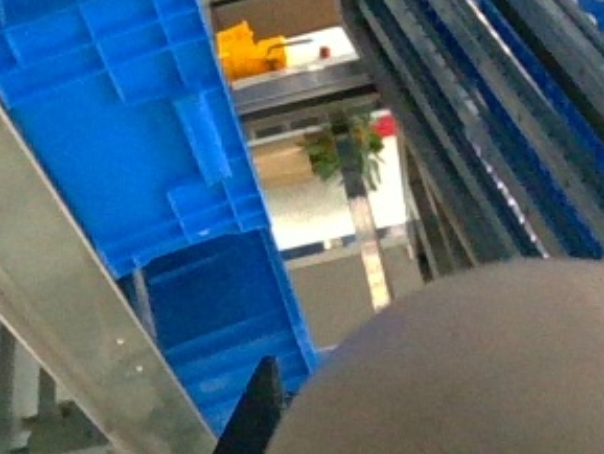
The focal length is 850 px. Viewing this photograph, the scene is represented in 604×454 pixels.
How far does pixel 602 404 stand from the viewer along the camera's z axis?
0.076 meters

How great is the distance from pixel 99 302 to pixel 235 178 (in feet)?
0.505

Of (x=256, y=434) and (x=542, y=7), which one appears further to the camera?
(x=542, y=7)

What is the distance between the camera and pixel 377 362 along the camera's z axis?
0.086m

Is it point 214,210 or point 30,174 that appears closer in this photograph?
point 30,174

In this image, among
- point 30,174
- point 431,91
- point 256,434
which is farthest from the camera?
point 431,91

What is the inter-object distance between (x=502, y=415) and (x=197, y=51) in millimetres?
552

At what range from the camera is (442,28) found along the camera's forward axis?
135.6 cm

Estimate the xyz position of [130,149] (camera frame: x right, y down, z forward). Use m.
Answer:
(-0.136, -0.062, 0.660)

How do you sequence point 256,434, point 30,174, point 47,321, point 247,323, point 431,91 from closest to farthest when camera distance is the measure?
point 256,434 < point 30,174 < point 47,321 < point 247,323 < point 431,91

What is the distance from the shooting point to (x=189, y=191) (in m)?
0.709

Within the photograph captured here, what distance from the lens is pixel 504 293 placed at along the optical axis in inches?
3.42

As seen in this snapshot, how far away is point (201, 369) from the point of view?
0.951 metres

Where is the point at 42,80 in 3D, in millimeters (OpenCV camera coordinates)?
(-183, -104, 584)

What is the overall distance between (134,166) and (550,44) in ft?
1.774

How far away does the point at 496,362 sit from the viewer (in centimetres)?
8.0

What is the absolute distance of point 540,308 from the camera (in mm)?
84

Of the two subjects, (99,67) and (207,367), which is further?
(207,367)

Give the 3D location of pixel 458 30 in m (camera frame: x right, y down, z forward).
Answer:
(0.224, -0.283, 1.206)

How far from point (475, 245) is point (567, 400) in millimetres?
1312

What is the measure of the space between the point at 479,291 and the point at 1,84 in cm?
54.8

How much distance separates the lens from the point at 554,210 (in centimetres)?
113.9

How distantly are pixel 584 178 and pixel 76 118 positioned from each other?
599mm
